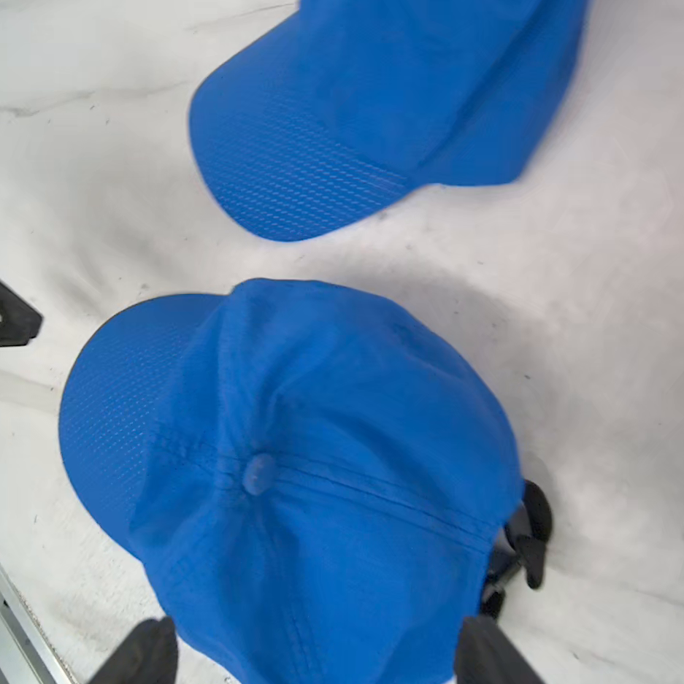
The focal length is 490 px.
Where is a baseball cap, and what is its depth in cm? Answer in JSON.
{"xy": [404, 85], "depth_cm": 25.1}
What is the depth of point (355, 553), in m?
0.19
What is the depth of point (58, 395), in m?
0.37
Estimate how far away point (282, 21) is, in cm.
36.7
